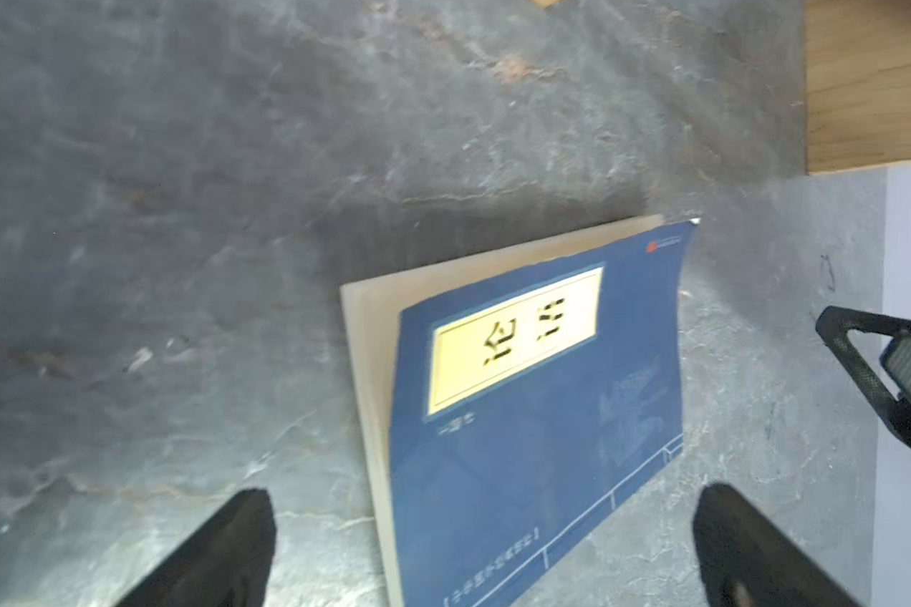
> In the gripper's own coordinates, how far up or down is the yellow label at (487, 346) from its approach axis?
2.1 centimetres down
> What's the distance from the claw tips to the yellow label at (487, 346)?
8.2 centimetres
